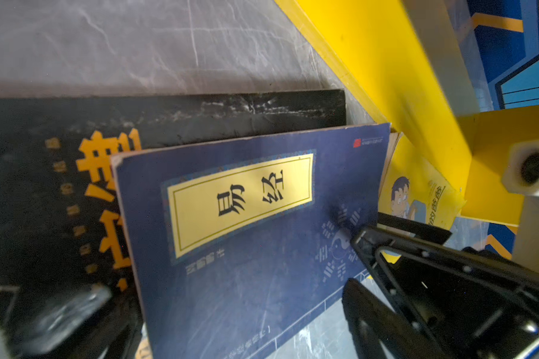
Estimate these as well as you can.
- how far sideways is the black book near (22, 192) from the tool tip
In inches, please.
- Just about 3.0 inches left.
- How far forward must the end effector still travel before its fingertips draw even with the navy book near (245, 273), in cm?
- 1.5 centimetres along the approach axis.
